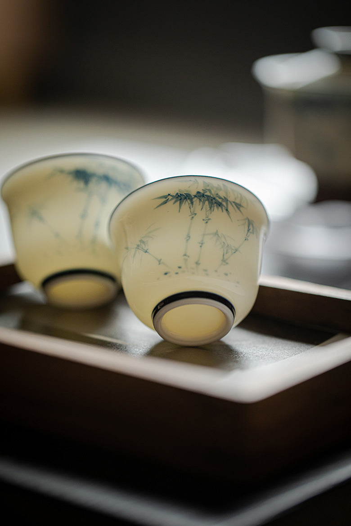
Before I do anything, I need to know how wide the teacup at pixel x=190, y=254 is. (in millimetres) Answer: 70 mm
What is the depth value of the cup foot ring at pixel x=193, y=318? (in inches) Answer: 12.6 in
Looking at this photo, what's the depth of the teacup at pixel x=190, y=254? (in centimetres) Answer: 30.9 cm
